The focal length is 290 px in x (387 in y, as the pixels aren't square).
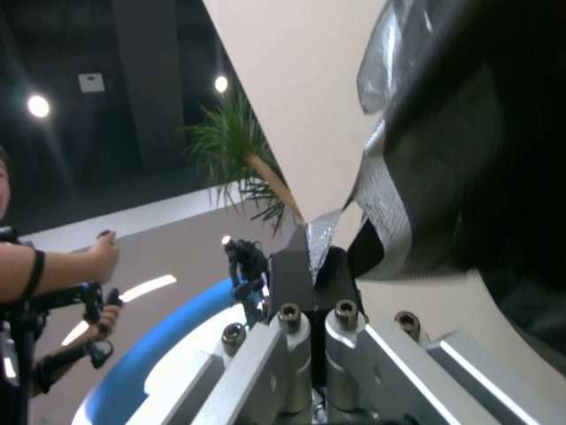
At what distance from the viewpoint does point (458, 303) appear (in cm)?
42.1

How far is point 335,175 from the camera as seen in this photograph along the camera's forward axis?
0.648 metres

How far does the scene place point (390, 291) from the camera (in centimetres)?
55.3

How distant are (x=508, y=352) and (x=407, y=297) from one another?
162mm

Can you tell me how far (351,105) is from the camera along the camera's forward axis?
56.3 cm

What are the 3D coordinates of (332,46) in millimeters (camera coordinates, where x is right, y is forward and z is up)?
(103, 594, 262)

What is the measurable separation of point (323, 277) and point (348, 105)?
51.2 cm

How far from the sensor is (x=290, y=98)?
0.800 m

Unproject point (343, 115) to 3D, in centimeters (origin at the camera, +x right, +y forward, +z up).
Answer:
(12.5, 59.4, 15.4)

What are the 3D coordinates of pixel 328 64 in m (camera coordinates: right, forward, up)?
(0.098, 0.615, 0.242)

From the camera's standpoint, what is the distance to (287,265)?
116mm

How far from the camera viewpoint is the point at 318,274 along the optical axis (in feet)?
0.360

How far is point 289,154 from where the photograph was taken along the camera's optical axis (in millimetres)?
858

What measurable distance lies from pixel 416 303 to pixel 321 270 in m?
0.452

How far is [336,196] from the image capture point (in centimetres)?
65.5
